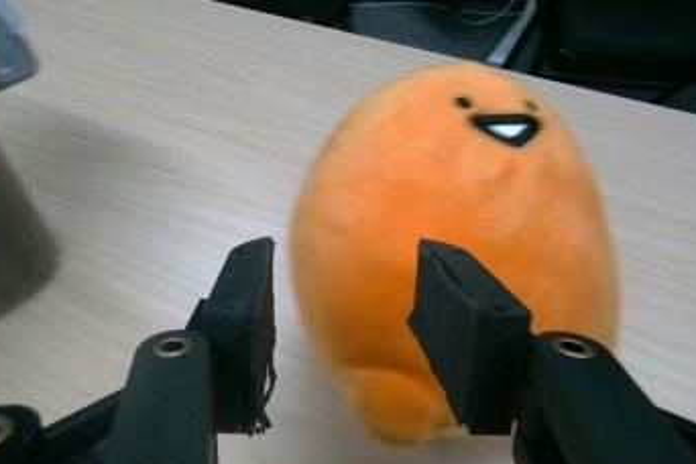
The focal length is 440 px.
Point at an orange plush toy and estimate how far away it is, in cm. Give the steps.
Position in the image: (448, 165)
Edges: (305, 326), (586, 165)
Size in the image = √((586 − 305)² + (326 − 165)²) = 324 px
Real size ≈ 9.3 cm
Distance from the camera = focal length × real size ÷ size in the image = 440 × 9.3 ÷ 324 = 12.6 cm
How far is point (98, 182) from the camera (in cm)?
29.1
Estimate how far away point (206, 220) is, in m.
0.270
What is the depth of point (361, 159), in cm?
13.7
